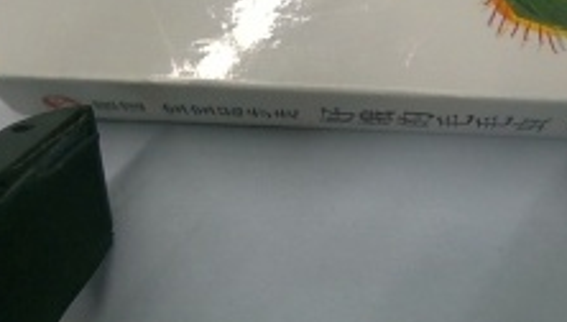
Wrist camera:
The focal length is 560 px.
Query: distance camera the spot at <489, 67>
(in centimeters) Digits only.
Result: 9.6
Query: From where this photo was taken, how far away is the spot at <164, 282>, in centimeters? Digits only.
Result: 11.0
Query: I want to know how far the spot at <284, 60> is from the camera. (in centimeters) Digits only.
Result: 10.0
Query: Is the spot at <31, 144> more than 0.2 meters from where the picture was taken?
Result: No
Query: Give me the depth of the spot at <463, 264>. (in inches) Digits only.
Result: 4.1
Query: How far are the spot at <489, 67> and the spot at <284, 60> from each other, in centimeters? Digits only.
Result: 3.7
